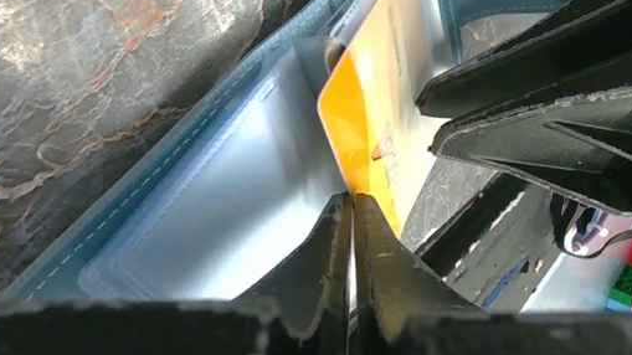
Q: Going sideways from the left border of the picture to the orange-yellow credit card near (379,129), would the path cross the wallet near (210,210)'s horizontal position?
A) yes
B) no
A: A
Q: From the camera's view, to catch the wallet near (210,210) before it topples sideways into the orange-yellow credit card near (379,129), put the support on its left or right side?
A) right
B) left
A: A
